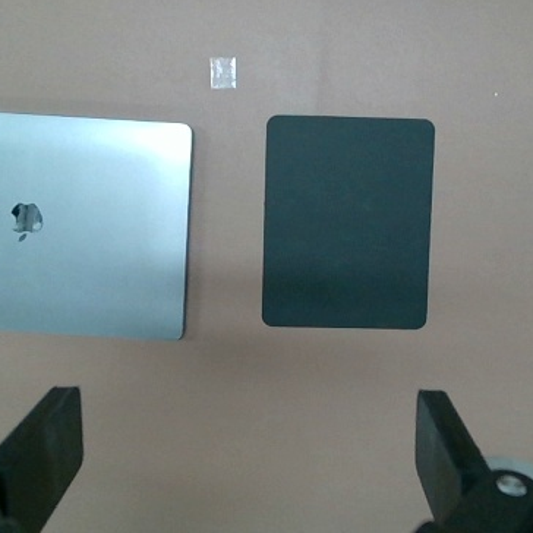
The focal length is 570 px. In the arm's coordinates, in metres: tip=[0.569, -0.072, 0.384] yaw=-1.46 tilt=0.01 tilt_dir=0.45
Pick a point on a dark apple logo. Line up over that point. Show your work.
Dark apple logo: at (28, 221)
Spot straight below the gripper: (276, 218)
Error right in the image ≈ -0.238 m
Error up in the image ≈ 0.002 m
Image right, in the arm's axes = (cos(yaw), sin(yaw)) = (cos(-1.46), sin(-1.46)) = (0.111, -0.994)
Image up, in the arm's axes = (-sin(yaw), cos(yaw)) = (0.994, 0.111)
Move = error right * image right + error up * image up = -0.238 * (0.111, -0.994) + 0.002 * (0.994, 0.111) = (-0.024, 0.237) m
Goal = tip + move = (0.569, -0.072) + (-0.024, 0.237) = (0.545, 0.165) m
Distance to move = sqrt((-0.024)^2 + 0.237^2) = 0.238 m
Already lined up (within 0.02 m)? 0.238 >= 0.02, so no
